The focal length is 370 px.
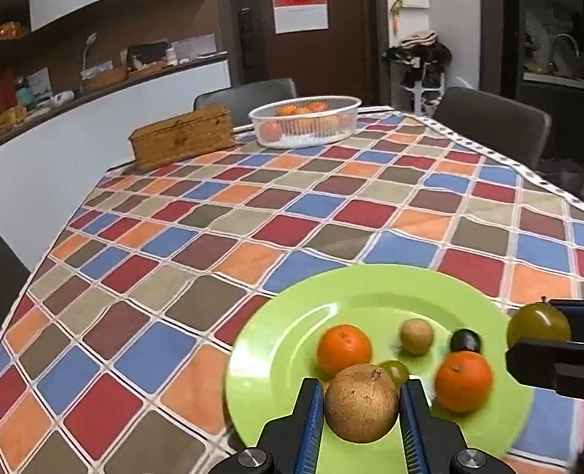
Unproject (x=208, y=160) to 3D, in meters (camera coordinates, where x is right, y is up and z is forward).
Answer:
(-0.193, 0.177, 0.818)

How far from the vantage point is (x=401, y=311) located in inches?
11.69

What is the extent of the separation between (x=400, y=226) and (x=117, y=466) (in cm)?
38.5

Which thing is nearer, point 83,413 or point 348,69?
point 83,413

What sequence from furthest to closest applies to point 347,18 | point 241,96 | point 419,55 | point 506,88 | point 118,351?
point 347,18
point 419,55
point 506,88
point 241,96
point 118,351

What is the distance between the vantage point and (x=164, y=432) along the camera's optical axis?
23.4 centimetres

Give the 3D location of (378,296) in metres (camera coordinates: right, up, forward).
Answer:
(0.075, -0.051, 0.310)

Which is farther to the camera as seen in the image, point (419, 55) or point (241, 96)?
point (419, 55)

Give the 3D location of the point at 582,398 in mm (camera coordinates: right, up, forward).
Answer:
(88, -47, 78)

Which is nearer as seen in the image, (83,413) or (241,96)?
(83,413)

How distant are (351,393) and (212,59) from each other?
1972mm

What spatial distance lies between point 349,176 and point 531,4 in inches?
102.95

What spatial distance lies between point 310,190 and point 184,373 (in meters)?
0.358

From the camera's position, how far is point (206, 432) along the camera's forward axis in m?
0.230

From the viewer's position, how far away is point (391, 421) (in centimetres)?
10.3

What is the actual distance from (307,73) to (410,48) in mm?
673

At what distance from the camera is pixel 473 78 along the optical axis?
1.714 m

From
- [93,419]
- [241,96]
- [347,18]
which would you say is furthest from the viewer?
[347,18]

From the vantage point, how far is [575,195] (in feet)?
5.881

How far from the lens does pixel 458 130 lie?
0.773m

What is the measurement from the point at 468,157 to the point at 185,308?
0.568 metres

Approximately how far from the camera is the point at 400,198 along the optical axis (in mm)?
503

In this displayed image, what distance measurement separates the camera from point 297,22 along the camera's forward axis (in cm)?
206.9
